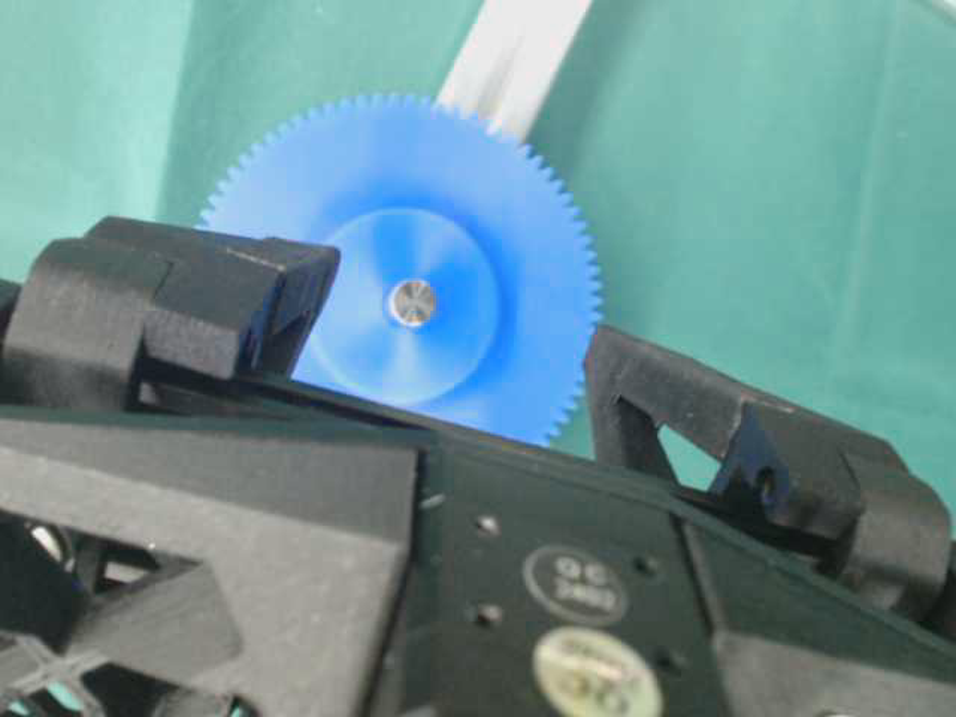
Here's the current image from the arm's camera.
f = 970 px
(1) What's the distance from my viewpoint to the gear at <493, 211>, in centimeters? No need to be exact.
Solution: 27 cm
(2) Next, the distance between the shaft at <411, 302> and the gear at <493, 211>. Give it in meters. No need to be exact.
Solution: 0.03 m
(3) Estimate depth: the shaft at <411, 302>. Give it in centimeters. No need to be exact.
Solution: 26 cm
